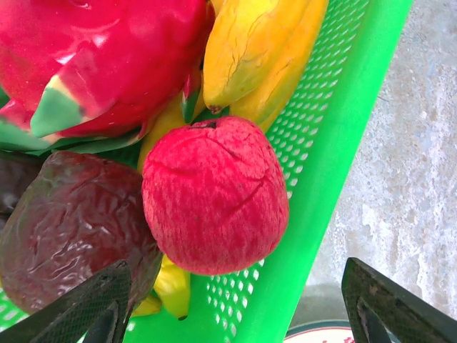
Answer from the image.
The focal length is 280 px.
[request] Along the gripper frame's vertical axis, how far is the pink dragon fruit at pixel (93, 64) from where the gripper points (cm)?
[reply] up: 6
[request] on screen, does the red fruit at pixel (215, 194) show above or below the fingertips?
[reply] Above
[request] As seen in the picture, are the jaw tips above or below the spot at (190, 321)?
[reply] Above
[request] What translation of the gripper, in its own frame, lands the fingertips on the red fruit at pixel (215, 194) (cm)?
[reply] left: 1 / up: 2 / forward: 2
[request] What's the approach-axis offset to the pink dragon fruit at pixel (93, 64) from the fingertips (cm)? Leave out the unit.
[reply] 5
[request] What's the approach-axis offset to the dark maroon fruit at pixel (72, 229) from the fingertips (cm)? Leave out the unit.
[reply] 2
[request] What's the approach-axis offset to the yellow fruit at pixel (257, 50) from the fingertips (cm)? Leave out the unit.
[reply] 6
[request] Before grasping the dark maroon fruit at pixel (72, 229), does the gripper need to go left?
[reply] Yes
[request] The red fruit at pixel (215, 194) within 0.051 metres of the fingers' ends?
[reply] Yes
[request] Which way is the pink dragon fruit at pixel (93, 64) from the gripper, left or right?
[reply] left
